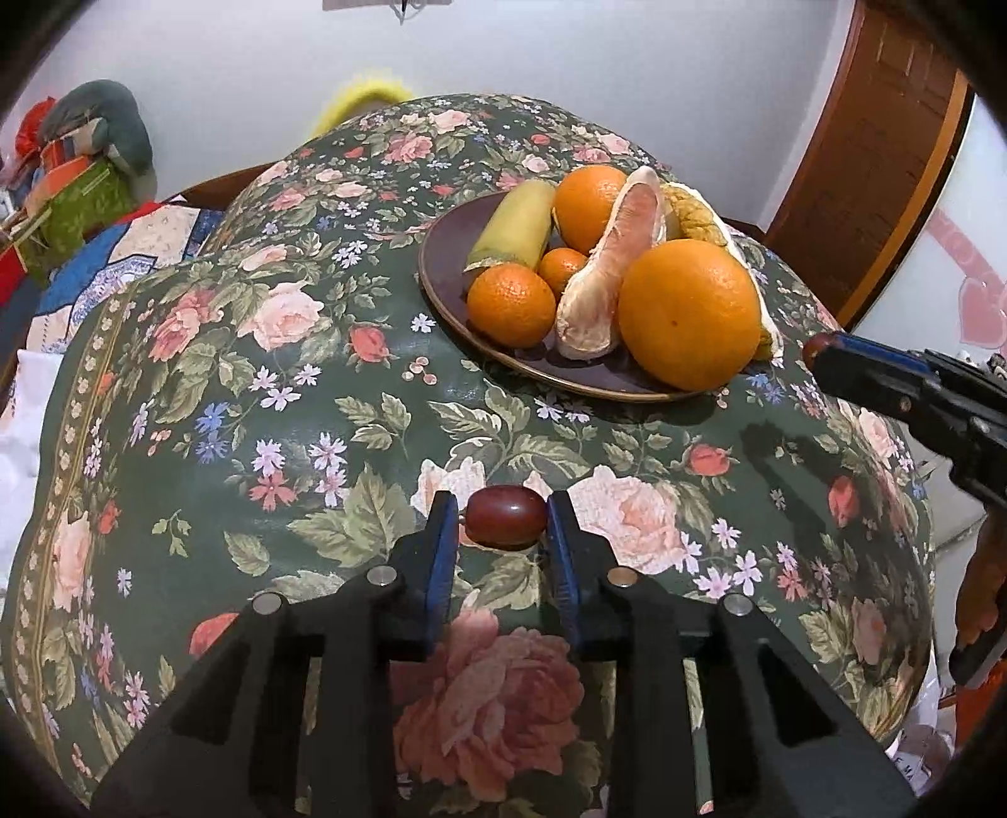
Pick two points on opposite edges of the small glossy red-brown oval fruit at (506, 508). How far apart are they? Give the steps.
Real size ~ 2.1 cm
Opposite edges: (506, 484), (506, 550)
Apparent size = 550 - 484 = 66 px
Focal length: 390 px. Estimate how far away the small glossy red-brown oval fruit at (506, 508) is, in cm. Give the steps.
Depth = focal length * real size / apparent size = 390 * 2.1 / 66 = 12.4 cm
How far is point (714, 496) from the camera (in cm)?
13.8
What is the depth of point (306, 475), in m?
0.12
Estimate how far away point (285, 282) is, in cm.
17.7
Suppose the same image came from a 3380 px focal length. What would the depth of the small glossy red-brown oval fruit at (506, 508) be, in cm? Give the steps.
Depth = focal length * real size / apparent size = 3380 * 2.1 / 66 = 107.5 cm
